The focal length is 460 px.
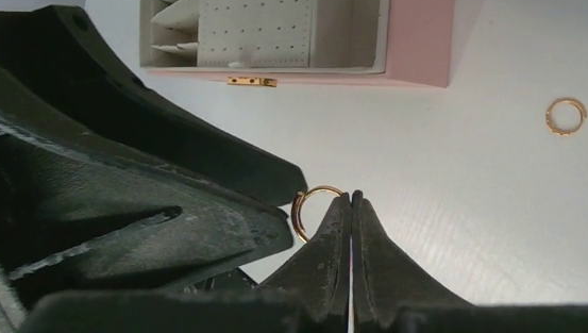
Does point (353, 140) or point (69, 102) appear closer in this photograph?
point (69, 102)

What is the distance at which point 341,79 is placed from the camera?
0.271m

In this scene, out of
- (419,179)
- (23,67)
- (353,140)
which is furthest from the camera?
(353,140)

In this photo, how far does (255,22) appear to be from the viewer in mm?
297

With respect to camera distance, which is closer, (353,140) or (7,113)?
(7,113)

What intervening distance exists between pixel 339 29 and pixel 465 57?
8.3cm

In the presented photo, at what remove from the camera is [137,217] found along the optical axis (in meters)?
0.146

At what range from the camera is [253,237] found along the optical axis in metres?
0.147

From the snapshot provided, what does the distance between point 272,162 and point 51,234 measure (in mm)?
76

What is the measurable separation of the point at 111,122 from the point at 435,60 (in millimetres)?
186

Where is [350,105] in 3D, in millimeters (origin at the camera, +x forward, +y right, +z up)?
(345, 44, 46)

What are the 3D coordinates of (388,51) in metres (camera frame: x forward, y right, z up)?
(0.232, 0.049, 0.060)

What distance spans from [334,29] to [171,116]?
0.435 feet

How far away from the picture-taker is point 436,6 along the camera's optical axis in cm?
26.5

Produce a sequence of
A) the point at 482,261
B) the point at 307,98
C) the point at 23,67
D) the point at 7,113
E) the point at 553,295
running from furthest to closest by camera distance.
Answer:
the point at 307,98 > the point at 482,261 > the point at 553,295 > the point at 23,67 > the point at 7,113

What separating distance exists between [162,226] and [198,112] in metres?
0.334

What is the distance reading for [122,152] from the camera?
5.58 inches

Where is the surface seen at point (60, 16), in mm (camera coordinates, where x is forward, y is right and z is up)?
(178, -84, 55)

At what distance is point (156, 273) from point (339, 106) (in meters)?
0.230

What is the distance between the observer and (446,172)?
0.974 ft

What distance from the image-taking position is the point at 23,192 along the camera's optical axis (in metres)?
0.146

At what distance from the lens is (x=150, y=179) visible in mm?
142

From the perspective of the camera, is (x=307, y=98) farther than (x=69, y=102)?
Yes
